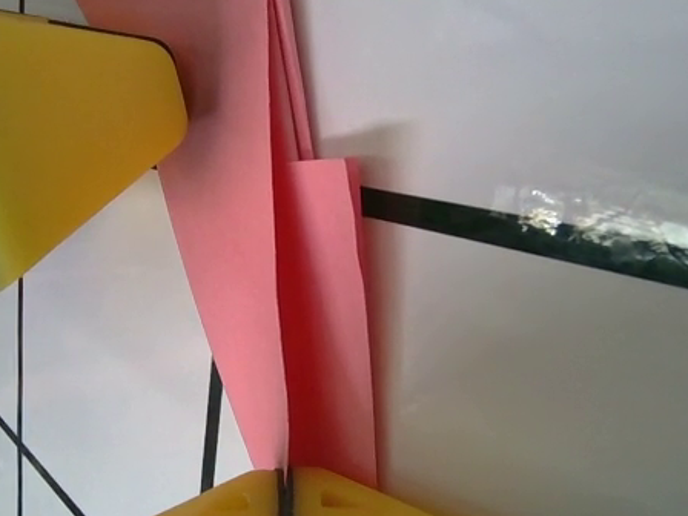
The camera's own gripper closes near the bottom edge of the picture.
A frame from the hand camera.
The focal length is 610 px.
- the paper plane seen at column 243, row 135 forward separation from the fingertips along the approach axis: 3 cm
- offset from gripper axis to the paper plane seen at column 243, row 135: 1 cm left and 5 cm up
